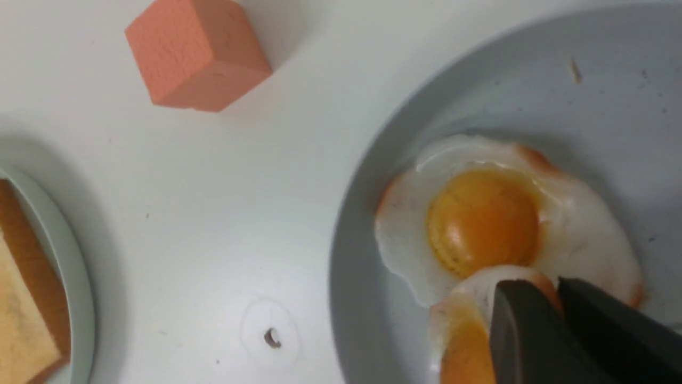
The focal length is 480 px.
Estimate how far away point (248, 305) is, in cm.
23.9
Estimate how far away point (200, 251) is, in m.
0.249
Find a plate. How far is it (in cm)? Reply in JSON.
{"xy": [50, 228], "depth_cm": 28.1}
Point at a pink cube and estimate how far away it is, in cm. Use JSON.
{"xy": [202, 63], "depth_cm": 19.1}
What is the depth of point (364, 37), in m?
0.202
